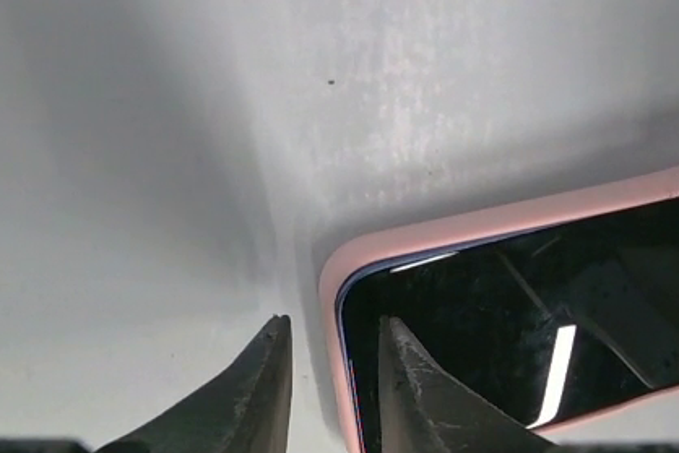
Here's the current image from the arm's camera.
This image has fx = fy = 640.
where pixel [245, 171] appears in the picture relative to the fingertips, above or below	above
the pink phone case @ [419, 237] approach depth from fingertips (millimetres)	21
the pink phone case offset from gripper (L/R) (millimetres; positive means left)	-22
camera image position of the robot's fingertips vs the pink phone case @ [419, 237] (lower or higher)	lower
